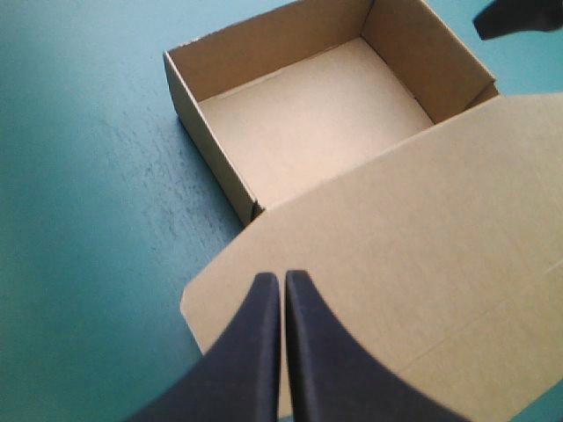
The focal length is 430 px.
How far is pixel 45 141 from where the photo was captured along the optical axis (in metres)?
0.487

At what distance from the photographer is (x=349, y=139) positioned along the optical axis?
1.732ft

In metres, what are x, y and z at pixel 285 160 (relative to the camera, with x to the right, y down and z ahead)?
(0.009, -0.034, 0.507)

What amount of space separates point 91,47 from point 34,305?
12.51 inches

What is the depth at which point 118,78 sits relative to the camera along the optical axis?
20.97 inches

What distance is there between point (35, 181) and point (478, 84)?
47.9 centimetres

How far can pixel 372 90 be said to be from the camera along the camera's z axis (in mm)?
563

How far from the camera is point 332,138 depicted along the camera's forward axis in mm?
526

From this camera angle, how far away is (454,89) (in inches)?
19.51

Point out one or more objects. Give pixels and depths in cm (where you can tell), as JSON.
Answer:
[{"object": "lid", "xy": [413, 236]}, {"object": "tray", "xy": [307, 114], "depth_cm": 53.8}]

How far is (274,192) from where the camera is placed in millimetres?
489

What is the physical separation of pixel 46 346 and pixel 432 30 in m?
0.502

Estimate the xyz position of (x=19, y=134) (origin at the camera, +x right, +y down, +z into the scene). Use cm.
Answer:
(-28.6, -6.2, 48.8)

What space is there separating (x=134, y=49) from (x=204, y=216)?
0.807 ft

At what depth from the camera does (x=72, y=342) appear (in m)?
0.403
